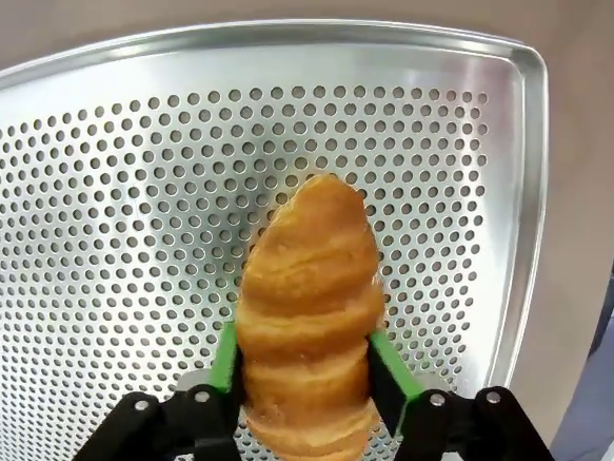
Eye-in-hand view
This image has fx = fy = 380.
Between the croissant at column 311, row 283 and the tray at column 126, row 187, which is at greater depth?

the tray

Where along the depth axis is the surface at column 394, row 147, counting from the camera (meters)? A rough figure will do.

0.15 meters

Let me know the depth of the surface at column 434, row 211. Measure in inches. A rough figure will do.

6 inches

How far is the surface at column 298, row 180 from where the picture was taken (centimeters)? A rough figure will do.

15 centimeters

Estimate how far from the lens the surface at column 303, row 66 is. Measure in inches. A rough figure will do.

6 inches

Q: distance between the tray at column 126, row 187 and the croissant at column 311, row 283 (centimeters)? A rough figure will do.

9 centimeters

